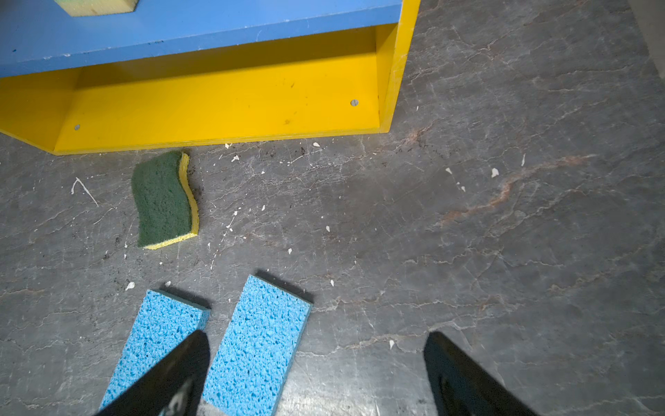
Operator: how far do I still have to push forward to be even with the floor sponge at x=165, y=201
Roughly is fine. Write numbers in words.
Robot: Eight inches.
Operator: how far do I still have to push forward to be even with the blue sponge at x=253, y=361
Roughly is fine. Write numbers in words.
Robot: Three inches.
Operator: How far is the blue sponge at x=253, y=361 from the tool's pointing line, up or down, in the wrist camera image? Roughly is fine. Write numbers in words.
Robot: Down six inches.
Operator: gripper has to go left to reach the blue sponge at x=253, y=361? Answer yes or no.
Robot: Yes.
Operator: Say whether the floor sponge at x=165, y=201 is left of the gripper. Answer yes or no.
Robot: Yes.
